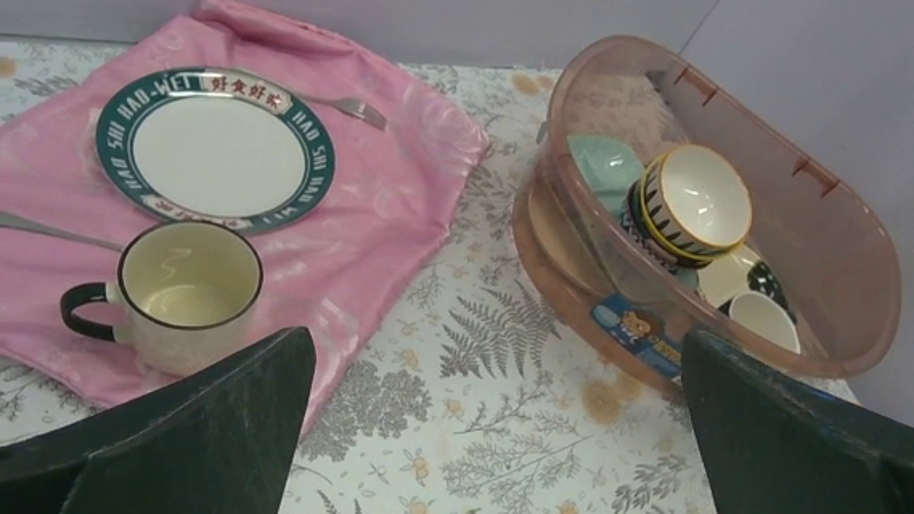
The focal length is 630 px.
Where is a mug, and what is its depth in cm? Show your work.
Position in the image: (190, 277)
Edges: (138, 353), (197, 221)
Apparent size = sqrt((197 - 138)^2 + (353 - 221)^2) = 145 px
True size ≈ 10.1 cm
Depth = focal length * true size / apparent size = 630 * 10.1 / 145 = 43.9 cm
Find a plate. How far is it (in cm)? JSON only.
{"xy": [216, 145], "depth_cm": 58.3}
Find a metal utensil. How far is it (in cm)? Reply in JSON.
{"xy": [55, 233], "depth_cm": 48.5}
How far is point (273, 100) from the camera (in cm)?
63.1
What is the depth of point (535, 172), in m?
0.714
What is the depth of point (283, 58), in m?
0.684
